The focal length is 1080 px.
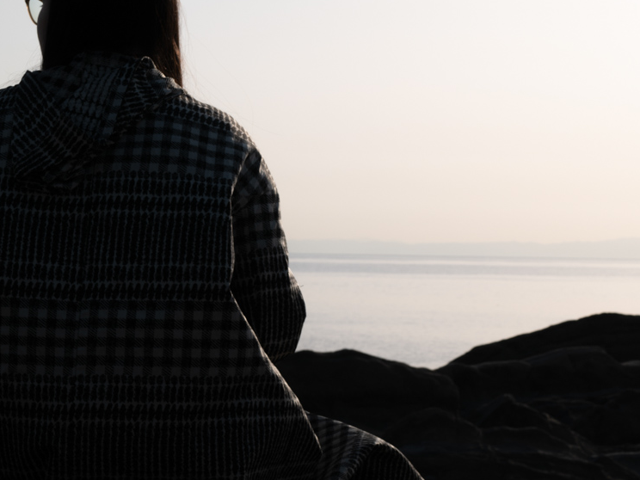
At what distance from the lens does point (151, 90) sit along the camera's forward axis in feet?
7.93

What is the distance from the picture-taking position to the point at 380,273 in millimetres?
72152

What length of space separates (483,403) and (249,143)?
6.51m

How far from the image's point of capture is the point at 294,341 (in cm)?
265

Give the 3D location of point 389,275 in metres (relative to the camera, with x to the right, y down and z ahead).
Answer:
(4.37, 2.25, 68.41)

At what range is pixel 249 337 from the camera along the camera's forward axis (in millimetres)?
2356

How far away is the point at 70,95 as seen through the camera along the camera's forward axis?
2.40m

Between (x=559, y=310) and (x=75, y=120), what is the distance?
32.8 metres

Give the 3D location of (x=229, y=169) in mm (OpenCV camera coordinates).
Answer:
(-202, -158, 2406)

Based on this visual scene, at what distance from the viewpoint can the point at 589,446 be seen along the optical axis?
7.18 meters

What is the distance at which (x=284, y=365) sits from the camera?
7.80m

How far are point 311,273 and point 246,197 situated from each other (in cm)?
6809

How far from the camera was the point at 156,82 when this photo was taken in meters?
2.45

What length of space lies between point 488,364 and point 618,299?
32676 mm

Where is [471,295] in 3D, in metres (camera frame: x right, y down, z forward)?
(6.08, 2.22, 43.43)

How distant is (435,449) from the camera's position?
605 centimetres
